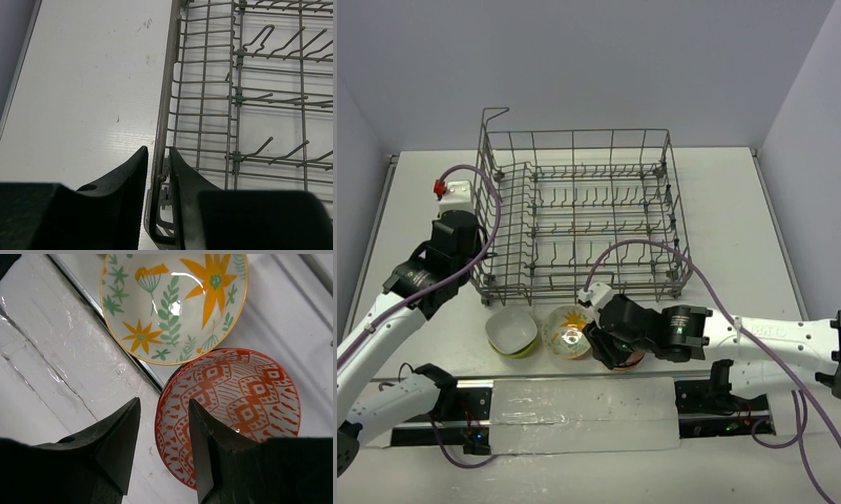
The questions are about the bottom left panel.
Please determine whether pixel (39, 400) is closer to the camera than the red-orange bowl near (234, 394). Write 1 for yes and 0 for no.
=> 0
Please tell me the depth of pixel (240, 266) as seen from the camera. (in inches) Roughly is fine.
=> 6 inches
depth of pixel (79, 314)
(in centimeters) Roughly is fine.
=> 25 centimeters
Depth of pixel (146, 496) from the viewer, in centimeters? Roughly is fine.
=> 29 centimeters
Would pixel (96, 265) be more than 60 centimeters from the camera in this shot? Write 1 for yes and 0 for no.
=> 0
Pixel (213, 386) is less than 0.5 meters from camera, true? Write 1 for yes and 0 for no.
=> 1
